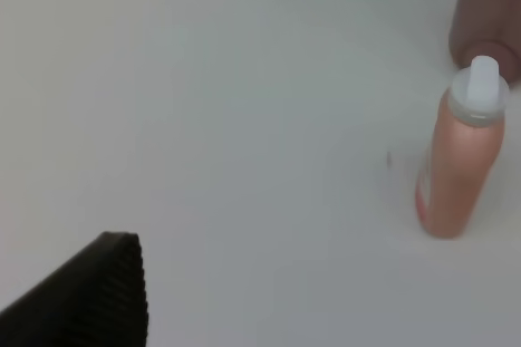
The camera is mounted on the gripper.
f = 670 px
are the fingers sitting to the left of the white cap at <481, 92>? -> Yes.
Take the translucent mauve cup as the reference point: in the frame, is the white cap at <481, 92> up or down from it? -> down
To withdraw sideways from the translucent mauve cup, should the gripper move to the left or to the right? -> left
